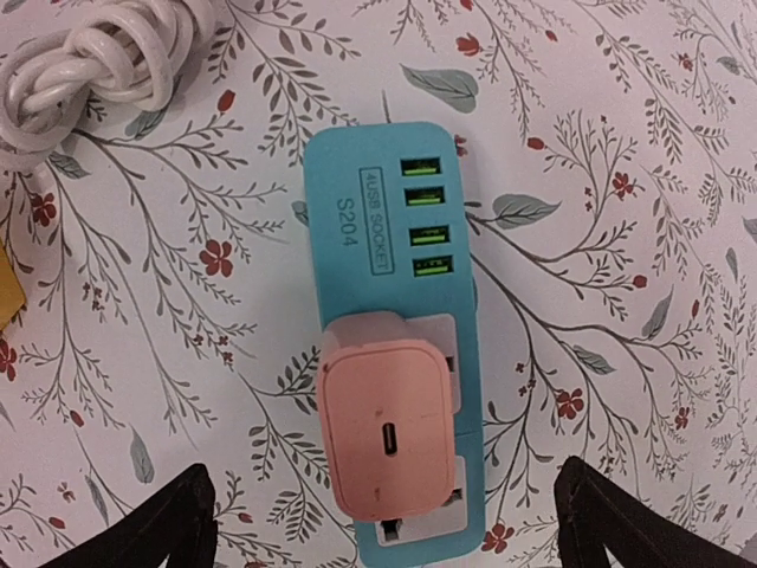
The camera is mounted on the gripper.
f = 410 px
In this photo, would you say the teal power strip is down or up from the pink plug?
=> Up
Which way, closer to the camera or farther from it, must the teal power strip be carried to arrive at the pink plug?
=> Closer
